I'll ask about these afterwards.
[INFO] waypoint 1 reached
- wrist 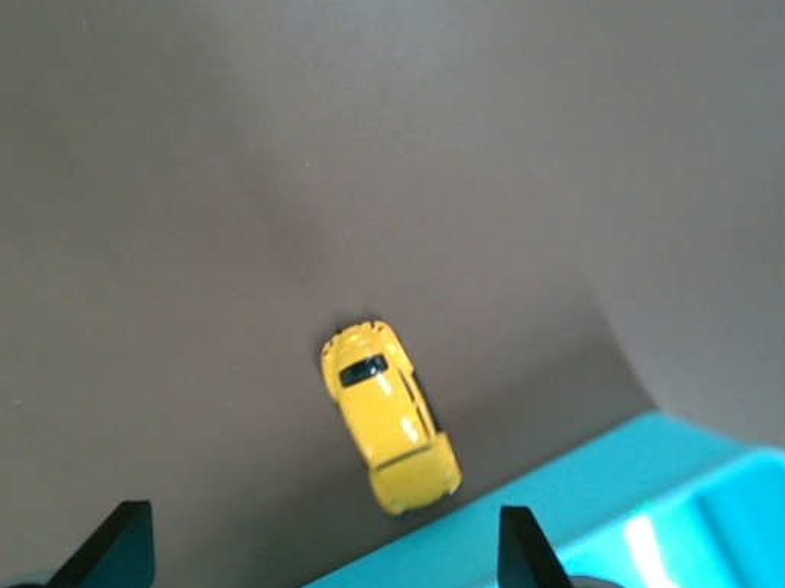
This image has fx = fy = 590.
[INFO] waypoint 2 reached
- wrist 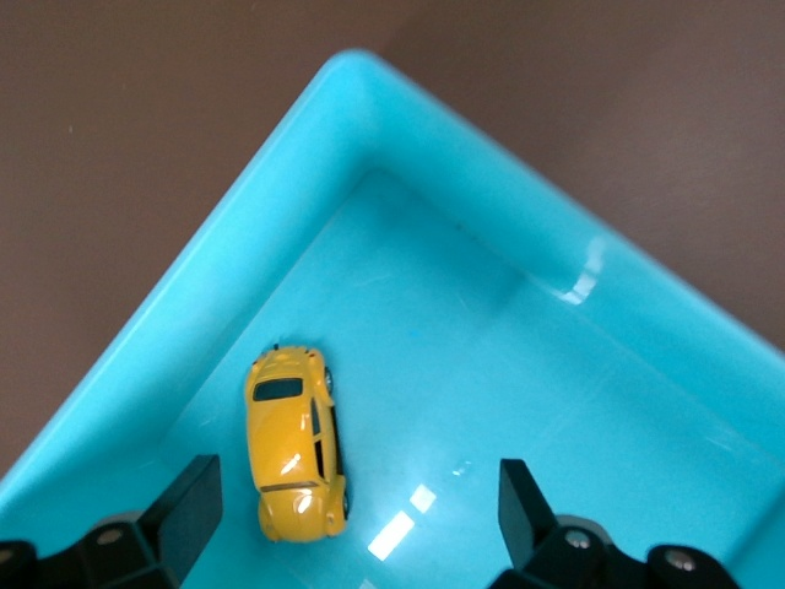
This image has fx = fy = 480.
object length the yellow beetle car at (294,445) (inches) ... 4.2
